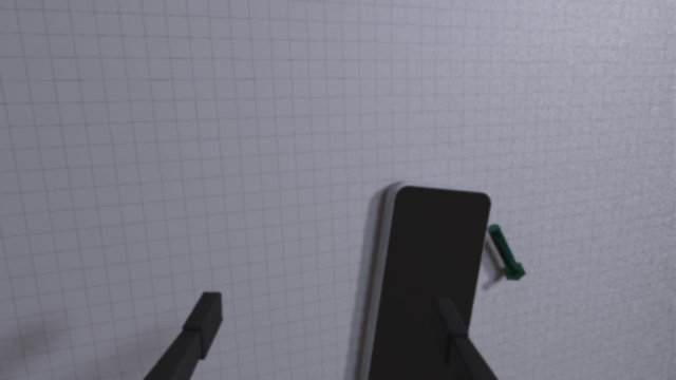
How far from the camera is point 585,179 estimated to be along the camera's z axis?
0.970 feet

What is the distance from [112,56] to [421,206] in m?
0.17

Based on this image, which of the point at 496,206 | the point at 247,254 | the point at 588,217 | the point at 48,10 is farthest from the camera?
the point at 588,217

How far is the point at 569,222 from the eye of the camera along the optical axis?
297 millimetres

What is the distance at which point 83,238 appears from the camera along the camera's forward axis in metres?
0.19

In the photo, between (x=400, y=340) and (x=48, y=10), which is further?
(x=400, y=340)

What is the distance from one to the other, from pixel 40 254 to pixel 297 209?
120 mm

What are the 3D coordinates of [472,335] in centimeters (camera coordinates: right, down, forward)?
(9.1, 9.8, 28.4)

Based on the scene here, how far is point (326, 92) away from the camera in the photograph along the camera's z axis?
222 millimetres

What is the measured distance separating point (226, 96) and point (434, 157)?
0.408 ft

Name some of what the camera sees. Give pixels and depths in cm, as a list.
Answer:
- bolt (505,254): 27.0 cm
- phone (419,270): 25.1 cm

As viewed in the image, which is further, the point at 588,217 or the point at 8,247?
the point at 588,217

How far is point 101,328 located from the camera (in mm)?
203

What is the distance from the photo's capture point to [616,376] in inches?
13.48

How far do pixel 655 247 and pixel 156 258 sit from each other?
36.4 cm

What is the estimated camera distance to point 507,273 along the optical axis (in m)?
0.28

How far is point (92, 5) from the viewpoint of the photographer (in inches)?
7.13

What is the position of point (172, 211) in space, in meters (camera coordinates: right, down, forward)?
(-0.081, 0.011, 0.206)
